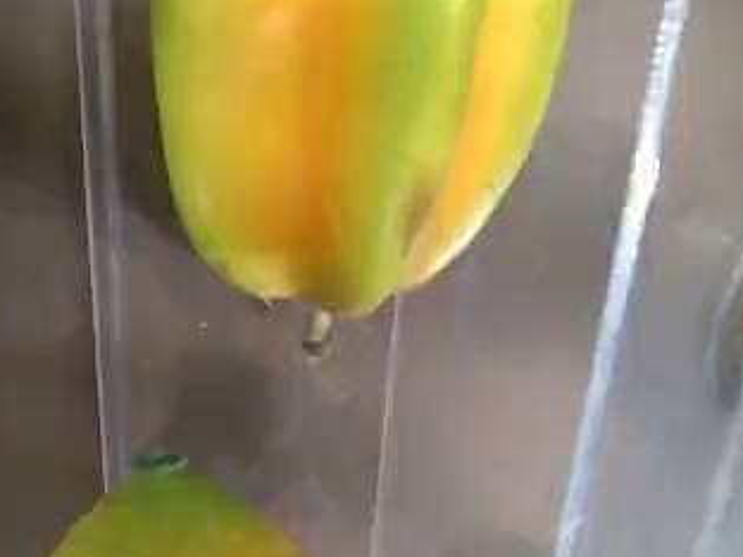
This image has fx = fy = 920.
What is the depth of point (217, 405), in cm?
22.2
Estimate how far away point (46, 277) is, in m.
0.195
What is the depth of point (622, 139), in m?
0.225
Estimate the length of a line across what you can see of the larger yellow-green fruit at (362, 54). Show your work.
Real span ≈ 6.8 cm
Endpoints: (151, 54), (560, 54)
Apparent span = 560 − 151 = 409 px
